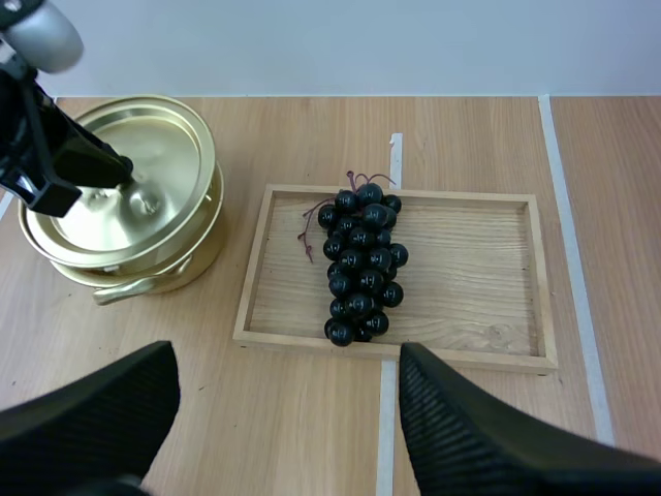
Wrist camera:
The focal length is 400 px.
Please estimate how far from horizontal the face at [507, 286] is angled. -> about 0 degrees
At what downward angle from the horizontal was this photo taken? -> about 63 degrees
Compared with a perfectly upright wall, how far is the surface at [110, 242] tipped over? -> about 85 degrees
